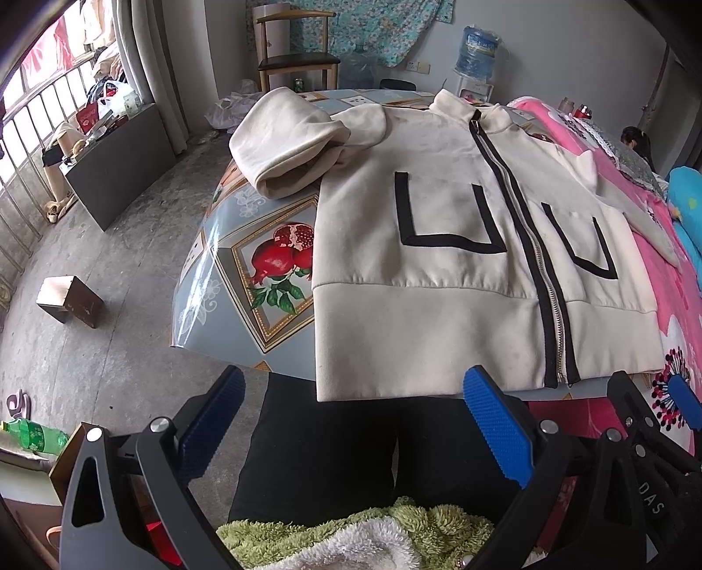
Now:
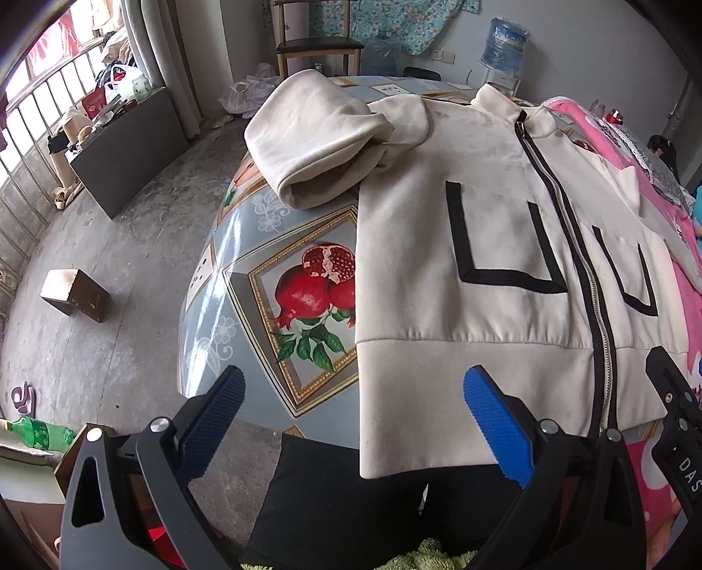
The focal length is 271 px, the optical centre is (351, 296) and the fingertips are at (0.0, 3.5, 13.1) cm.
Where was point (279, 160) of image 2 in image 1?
[256, 162]
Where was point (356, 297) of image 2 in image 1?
[313, 257]
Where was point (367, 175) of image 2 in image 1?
[327, 171]
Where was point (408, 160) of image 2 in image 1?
[363, 157]
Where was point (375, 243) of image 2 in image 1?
[329, 218]
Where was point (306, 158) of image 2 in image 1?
[277, 159]
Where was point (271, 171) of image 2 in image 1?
[250, 171]
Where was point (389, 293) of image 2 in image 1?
[338, 251]
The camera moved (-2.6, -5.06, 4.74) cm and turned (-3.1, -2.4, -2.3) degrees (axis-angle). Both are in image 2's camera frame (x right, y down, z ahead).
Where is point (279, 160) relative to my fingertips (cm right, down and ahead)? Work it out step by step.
Same point in image 1: (256, 162)
Lens distortion: too large to triangulate
Estimated depth ~ 23.7 cm
Right of the camera ~ -7.1 cm
Down from the camera ~ -13.4 cm
From the fingertips = (right, down, depth) - fingertips = (-7.1, -13.4, 23.7) - (0.0, 3.5, 13.1) = (-7.1, -16.9, 10.6) cm
Between the fingers? no
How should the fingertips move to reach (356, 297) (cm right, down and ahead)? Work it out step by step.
Same point in image 1: (313, 257)
Lens distortion: small
With the camera's turn undone = (313, 257) rotated by (3.1, 2.4, 2.3) degrees = (326, 241)
Disparity in y = 241 - 297 = -56 px
Pixels from centre = 241 - 296 = -55 px
Depth = (focal length * move down - pixels from centre * move ahead) / disparity = (271 * (-5.06) - (-55) * 4.74) / (-56) = (-1371.26 - (-260.7)) / (-56) = -1110.56 / (-56) = 19.8 cm
Right of the camera = (x - centre x) * depth / focal length = (356 - 351) * 19.8 / 271 = 0.4 cm
Down from the camera = (y - centre y) * depth / focal length = (297 - 296) * 19.8 / 271 = 0.1 cm
From the fingertips = (right, down, depth) - fingertips = (0.4, 0.1, 19.8) - (0.0, 3.5, 13.1) = (0.4, -3.4, 6.7) cm
Between the fingers? no
